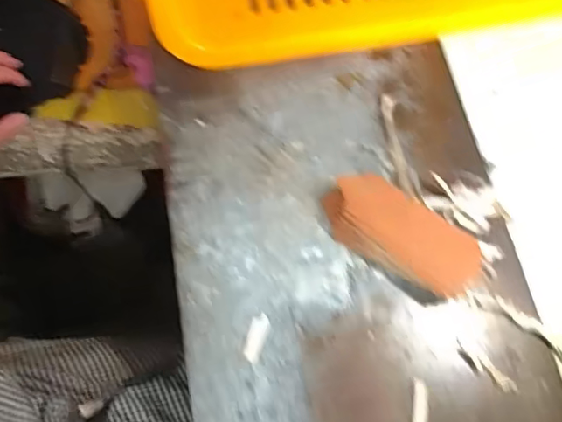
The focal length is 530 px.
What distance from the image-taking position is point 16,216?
1106 millimetres

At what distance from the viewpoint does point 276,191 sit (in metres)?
0.422

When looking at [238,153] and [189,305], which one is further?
[238,153]

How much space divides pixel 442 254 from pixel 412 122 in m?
0.127

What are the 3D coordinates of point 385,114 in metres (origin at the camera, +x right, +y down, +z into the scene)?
(0.086, -0.080, 0.440)

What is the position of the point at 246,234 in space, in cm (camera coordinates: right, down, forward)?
(-2.7, 1.8, 41.0)

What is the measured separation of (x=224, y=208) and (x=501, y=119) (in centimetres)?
24.1

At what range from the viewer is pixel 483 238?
402 mm

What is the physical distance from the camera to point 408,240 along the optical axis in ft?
1.240

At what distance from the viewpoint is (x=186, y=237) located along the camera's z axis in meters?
0.410

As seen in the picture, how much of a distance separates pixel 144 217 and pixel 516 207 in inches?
28.66

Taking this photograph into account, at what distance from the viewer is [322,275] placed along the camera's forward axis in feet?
1.299

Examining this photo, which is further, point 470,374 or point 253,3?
point 253,3

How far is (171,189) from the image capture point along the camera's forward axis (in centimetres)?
42.4

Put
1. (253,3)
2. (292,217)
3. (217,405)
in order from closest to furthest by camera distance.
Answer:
(217,405) < (292,217) < (253,3)

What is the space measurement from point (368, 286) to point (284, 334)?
7.1 centimetres

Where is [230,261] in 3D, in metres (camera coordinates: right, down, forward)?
(-0.038, 0.038, 0.401)

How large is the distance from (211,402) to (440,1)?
1.221ft

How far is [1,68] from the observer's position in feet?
1.613

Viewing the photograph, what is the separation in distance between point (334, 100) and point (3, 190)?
0.889 m

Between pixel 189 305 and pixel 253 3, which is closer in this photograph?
pixel 189 305

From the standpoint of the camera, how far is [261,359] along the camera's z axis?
0.374 metres

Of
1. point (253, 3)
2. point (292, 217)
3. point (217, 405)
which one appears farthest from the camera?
point (253, 3)
